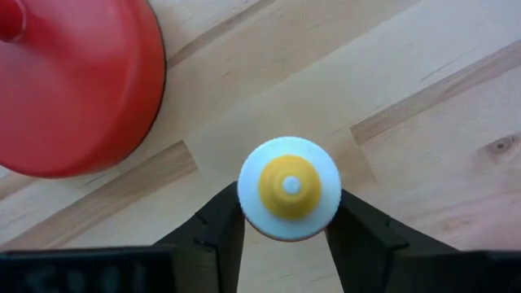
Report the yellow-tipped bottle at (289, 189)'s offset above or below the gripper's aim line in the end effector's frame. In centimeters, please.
up by 1.9 cm
